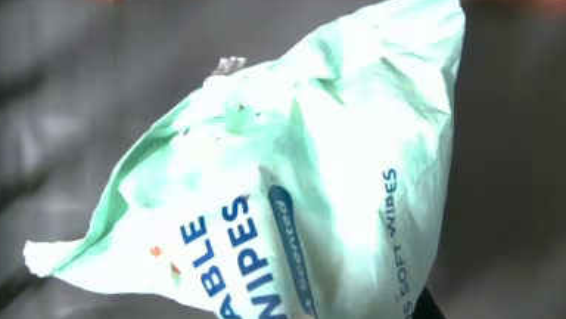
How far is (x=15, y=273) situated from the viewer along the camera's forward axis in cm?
18.7

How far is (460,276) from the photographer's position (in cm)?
18.5

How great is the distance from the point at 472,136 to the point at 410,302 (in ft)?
0.415

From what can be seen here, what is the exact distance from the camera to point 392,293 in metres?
0.065

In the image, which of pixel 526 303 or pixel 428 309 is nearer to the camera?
pixel 428 309

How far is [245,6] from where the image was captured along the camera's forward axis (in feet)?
0.557

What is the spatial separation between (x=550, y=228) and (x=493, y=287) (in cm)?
3.3

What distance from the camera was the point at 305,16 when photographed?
16.9cm

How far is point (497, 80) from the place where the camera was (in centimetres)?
17.2

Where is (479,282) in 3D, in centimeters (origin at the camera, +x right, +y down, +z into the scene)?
(7.9, 5.0, 18.5)

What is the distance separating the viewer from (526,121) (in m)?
0.174

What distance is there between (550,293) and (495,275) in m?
0.025

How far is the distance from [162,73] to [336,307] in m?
0.130

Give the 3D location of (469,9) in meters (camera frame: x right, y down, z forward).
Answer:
(0.069, -0.055, 0.167)

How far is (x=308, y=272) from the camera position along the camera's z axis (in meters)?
0.064

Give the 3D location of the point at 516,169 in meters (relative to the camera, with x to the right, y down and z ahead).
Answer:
(0.092, 0.004, 0.178)

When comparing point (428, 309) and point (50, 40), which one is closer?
point (428, 309)

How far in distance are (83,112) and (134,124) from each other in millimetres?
18

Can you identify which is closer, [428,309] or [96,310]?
[428,309]

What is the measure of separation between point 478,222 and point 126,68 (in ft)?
0.468

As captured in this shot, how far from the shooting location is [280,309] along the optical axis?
0.205 ft
